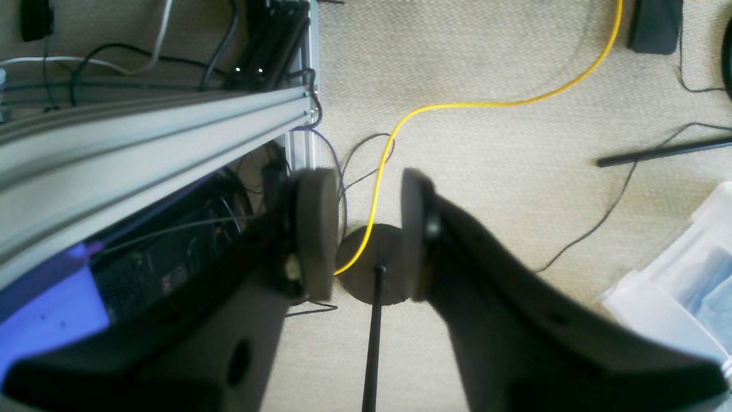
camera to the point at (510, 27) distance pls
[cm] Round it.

Approximately 59 centimetres.

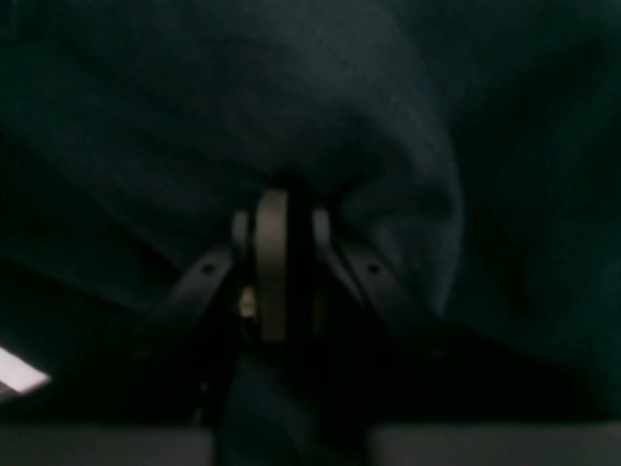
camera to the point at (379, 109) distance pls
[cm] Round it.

Approximately 11 centimetres.

